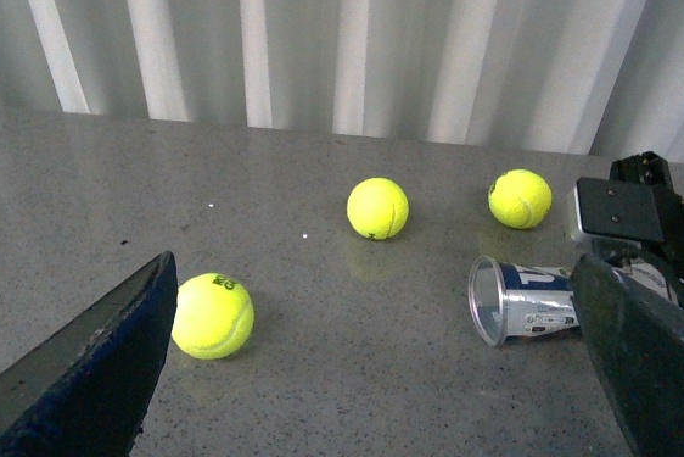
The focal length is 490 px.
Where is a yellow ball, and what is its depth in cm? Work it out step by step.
Pixel: (214, 311)
Edges: (207, 358), (221, 274)
Span in pixels = √((221 − 207)² + (358 − 274)²) = 85 px
Real span ≈ 6.4 cm
Distance from the camera = focal length × real span ÷ span in pixels = 490 × 6.4 ÷ 85 = 36.9 cm
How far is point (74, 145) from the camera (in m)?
0.674
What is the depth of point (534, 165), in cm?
70.8
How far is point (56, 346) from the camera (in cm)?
7.1
